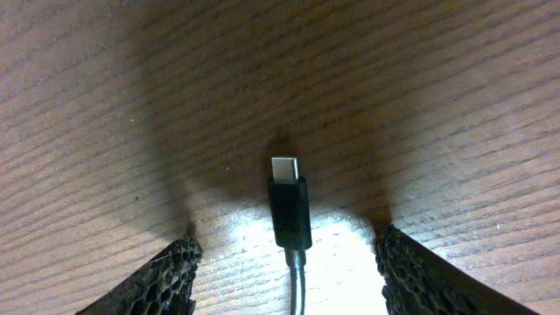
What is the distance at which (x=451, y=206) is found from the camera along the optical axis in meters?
0.089

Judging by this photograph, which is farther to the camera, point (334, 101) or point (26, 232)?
point (26, 232)

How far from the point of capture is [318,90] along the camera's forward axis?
3.11 inches

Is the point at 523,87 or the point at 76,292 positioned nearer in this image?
the point at 523,87

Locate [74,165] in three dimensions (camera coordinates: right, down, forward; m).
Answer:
(-0.067, 0.003, 0.093)

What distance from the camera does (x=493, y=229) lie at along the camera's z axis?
0.091 metres

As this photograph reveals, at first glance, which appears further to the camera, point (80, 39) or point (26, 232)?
point (26, 232)

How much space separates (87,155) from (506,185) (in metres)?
0.131

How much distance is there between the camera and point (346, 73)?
77 mm

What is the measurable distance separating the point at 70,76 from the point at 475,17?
111 mm

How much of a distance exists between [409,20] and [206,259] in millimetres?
99

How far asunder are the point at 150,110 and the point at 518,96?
0.340ft

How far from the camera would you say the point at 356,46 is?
0.244 feet

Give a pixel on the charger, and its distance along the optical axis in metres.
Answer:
(289, 214), 0.084 metres

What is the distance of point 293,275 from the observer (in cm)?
9.6

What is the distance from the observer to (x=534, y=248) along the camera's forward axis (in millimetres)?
93

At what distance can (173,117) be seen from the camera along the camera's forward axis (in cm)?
8.4

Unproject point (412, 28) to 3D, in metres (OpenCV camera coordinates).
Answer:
(0.035, -0.033, 0.072)
